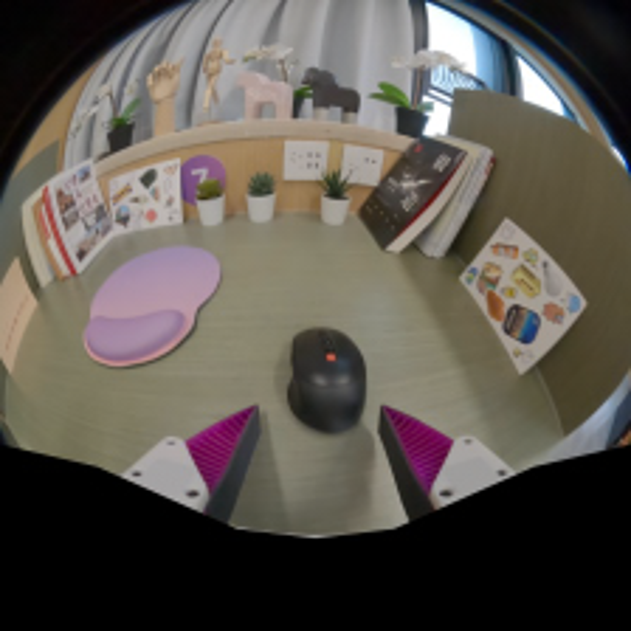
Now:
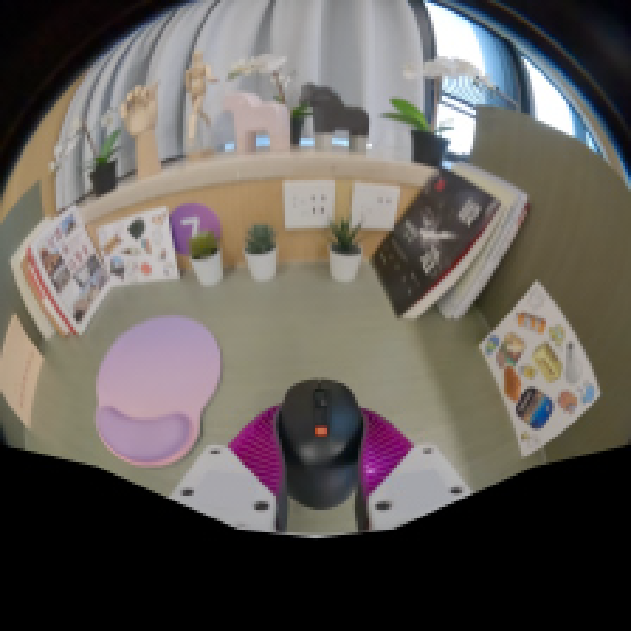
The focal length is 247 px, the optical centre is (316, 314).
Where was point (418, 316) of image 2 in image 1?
[401, 250]
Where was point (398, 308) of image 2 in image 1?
[383, 243]
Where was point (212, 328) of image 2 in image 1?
[213, 252]
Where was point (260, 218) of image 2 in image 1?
[262, 169]
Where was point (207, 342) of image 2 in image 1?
[208, 260]
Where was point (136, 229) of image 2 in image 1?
[147, 179]
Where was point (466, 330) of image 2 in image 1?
[446, 267]
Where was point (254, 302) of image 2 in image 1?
[253, 236]
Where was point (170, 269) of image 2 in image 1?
[174, 215]
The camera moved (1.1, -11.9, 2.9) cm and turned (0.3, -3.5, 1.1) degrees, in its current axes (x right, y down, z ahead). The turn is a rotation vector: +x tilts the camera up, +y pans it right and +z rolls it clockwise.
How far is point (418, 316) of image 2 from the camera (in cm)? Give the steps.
In image 1: (401, 250)
Lens distortion: too large to triangulate
Depth ≈ 38.6 cm
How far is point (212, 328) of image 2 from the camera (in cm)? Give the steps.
In image 1: (213, 252)
Lens distortion: too large to triangulate
Depth ≈ 35.8 cm
